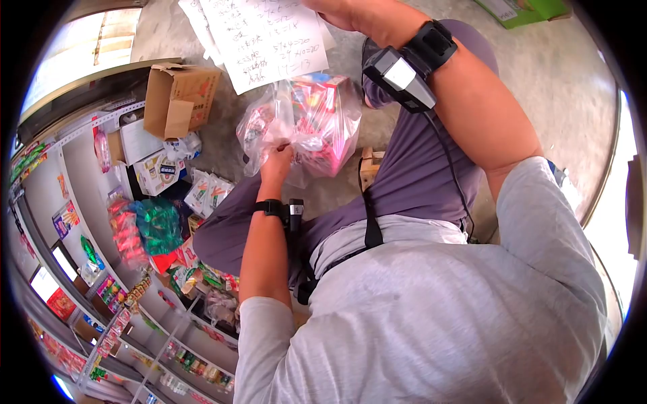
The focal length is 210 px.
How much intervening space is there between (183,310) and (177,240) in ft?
4.945

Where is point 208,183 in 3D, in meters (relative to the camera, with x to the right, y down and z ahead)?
(-0.627, -0.131, 0.983)

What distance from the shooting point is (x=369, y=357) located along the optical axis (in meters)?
0.155

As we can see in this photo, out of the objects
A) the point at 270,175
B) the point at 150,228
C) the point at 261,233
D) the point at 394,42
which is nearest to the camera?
the point at 394,42

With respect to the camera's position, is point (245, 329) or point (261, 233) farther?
point (261, 233)

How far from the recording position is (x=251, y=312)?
0.262 meters

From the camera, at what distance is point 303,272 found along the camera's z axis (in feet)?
1.452

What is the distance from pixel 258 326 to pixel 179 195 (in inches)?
43.71

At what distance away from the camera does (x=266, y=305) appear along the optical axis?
26.5 centimetres

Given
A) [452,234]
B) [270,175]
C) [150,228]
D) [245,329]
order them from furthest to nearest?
[150,228], [270,175], [452,234], [245,329]

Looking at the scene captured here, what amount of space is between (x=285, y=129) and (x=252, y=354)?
1.713 ft

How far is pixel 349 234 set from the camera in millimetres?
345

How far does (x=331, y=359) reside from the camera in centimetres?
15.9

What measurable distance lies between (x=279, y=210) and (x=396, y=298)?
0.914 feet

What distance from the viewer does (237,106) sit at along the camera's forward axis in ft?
2.505

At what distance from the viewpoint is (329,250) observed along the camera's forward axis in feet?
1.203

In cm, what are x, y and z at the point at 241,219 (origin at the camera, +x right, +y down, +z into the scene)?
(-22.1, 3.1, 51.3)

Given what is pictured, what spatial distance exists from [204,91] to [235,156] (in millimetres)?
356

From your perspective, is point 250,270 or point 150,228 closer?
point 250,270

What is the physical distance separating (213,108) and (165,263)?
1.142m

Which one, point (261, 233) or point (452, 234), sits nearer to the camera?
point (452, 234)

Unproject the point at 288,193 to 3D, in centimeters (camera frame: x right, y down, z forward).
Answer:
(-17.1, -6.6, 94.3)

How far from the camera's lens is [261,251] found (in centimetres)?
33.6
